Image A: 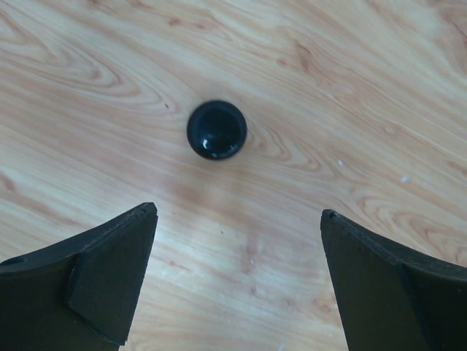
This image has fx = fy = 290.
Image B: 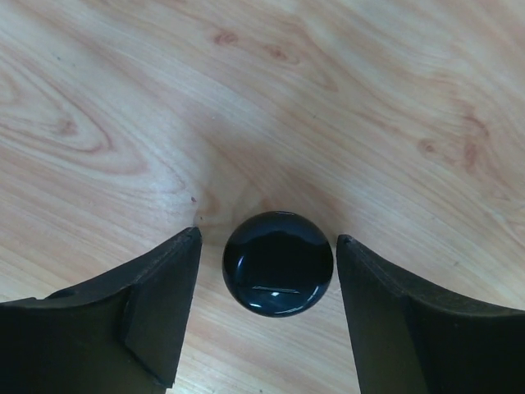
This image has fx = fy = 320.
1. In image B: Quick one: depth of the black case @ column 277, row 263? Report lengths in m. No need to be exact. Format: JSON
{"estimate_m": 0.13}
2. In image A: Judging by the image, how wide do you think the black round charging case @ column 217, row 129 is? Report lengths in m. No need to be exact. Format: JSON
{"estimate_m": 0.05}
